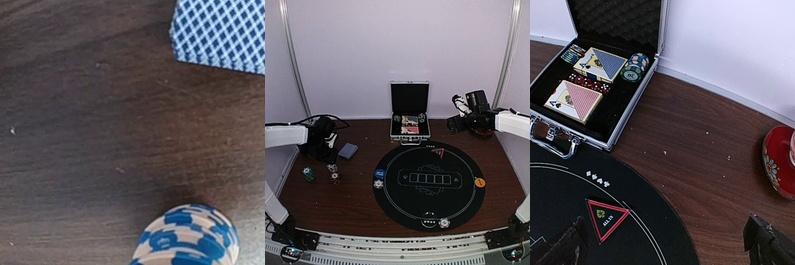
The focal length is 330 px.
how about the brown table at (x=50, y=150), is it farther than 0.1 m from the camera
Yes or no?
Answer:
yes
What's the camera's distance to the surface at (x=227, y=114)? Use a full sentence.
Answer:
The distance from the camera to the surface at (x=227, y=114) is 0.131 m.
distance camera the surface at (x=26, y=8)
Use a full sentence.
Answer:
From where the picture was taken, the surface at (x=26, y=8) is about 0.152 m away.
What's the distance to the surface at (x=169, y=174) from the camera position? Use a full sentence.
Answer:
The surface at (x=169, y=174) lies at roughly 0.140 m from the camera.
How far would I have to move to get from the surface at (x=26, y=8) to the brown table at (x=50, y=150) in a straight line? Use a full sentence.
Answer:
In the real scene, the surface at (x=26, y=8) and the brown table at (x=50, y=150) are separated by 0.071 m, point to point.
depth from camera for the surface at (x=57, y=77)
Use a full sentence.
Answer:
Looking through the camera, the surface at (x=57, y=77) is about 0.150 m away.
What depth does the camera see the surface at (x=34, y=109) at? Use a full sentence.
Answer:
The camera is separated from the surface at (x=34, y=109) by 0.155 m.
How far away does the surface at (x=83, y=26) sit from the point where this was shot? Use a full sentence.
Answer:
The estimated depth of the surface at (x=83, y=26) from the camera is 0.144 m.
